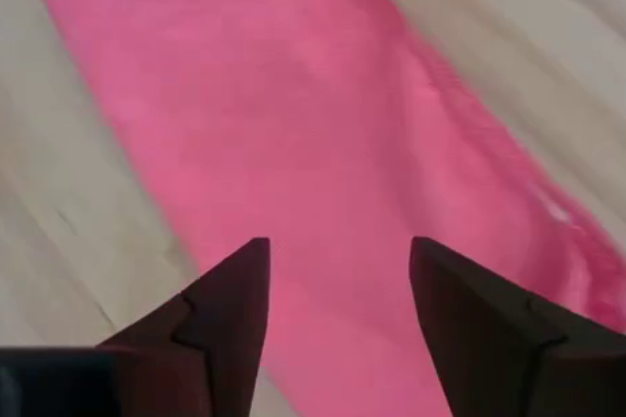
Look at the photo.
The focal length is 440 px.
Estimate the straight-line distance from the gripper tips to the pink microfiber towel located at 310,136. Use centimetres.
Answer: The fingertips are 9.9 centimetres from the pink microfiber towel located at 310,136.
